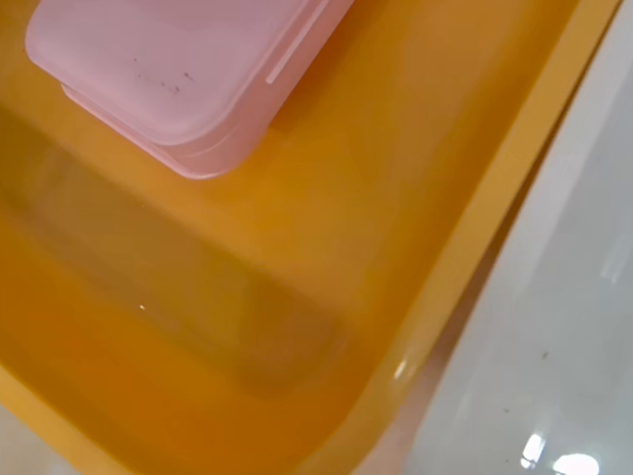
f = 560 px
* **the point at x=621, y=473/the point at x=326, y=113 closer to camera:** point at x=621, y=473
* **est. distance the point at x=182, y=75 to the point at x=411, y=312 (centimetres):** 9.2
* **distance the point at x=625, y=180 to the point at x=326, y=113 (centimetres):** 10.2
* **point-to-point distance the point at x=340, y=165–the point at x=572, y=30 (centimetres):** 9.3
